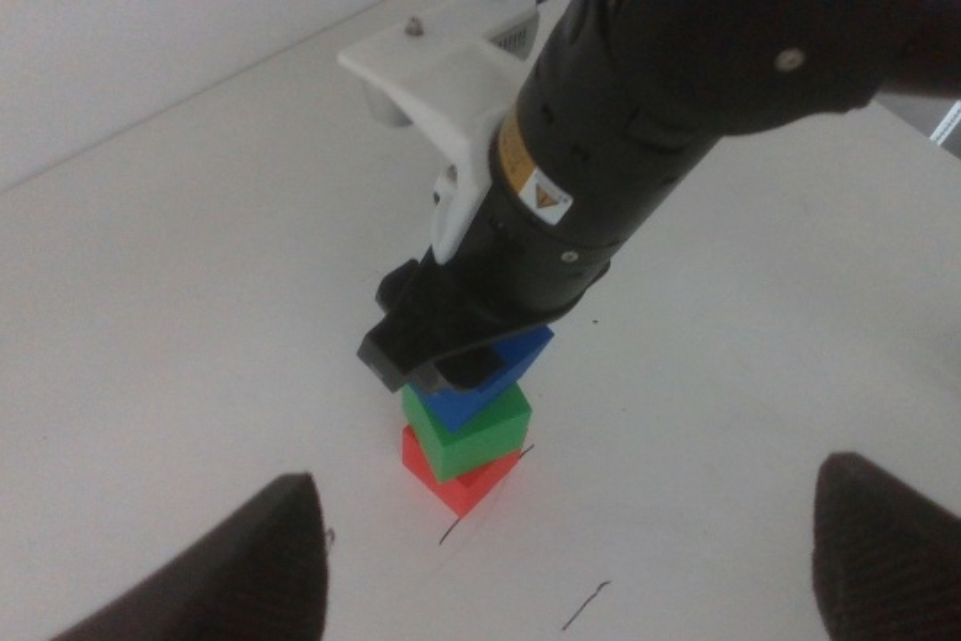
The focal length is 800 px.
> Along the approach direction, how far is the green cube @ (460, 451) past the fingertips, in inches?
Estimated 10.5 inches.
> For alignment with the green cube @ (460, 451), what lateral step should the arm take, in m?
Should be 0.049 metres left.
